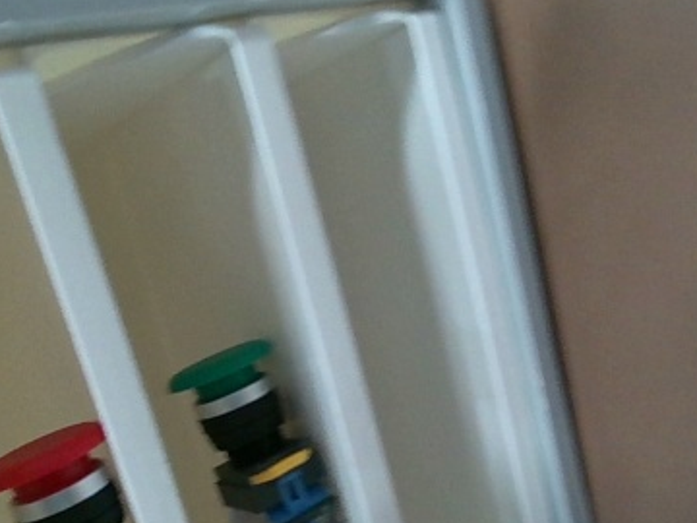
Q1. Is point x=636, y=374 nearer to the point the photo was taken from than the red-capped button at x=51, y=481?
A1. No

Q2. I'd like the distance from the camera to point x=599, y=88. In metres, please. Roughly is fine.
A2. 0.24 m

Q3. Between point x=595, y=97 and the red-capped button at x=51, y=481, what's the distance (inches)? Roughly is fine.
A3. 8 in

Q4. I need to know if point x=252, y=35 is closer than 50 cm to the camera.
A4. Yes

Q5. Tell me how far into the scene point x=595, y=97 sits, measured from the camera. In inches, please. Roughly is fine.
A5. 9 in

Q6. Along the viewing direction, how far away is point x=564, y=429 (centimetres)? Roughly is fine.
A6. 28 cm

